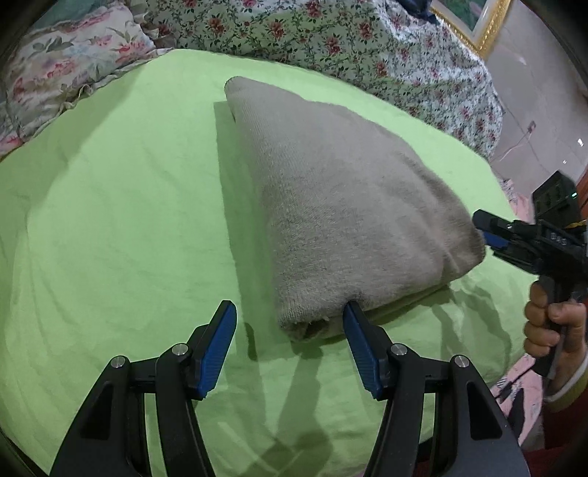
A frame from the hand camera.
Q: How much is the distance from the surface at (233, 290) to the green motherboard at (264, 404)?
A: Green motherboard not found
Q: What distance is the lime-green sheet at (110, 219) from the camera at?
A: 14.2 cm
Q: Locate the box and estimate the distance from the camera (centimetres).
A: Not in frame
